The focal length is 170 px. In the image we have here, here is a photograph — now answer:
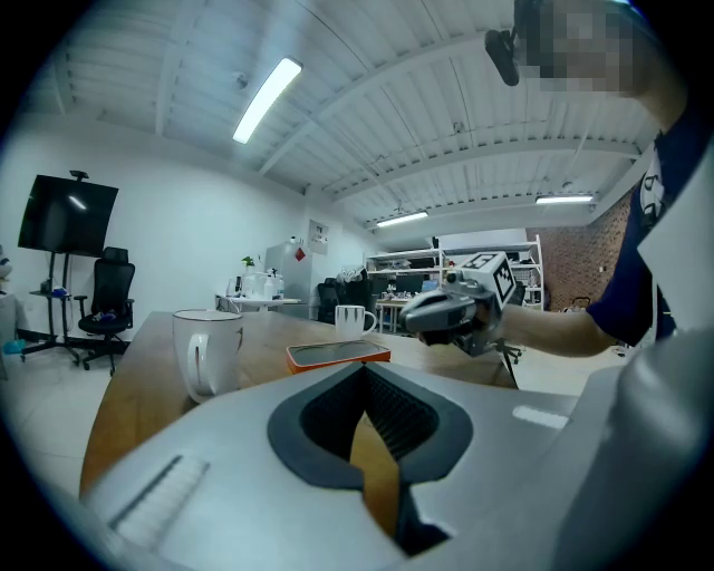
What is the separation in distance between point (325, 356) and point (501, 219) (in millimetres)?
4778

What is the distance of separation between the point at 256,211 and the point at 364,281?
204.8 cm

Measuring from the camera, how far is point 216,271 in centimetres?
187.7

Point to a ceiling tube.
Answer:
[267,98]

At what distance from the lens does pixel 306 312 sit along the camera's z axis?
242.9cm

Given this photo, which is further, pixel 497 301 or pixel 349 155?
pixel 349 155

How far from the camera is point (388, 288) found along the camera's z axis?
360.8cm

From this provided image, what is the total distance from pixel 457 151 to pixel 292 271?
3108 millimetres

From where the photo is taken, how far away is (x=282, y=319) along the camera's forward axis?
2.344ft

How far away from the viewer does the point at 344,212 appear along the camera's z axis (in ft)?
12.730

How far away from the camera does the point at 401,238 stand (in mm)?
4594

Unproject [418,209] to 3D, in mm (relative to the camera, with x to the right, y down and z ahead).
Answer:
(1526, -1881, 3948)

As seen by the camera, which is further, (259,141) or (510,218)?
(510,218)

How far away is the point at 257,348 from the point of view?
339 mm

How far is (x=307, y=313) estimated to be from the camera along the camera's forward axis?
2.448 metres

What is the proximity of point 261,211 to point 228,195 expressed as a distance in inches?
22.68

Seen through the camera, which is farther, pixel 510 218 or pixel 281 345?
pixel 510 218

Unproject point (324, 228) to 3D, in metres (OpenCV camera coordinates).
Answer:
(-0.707, -1.131, 3.328)
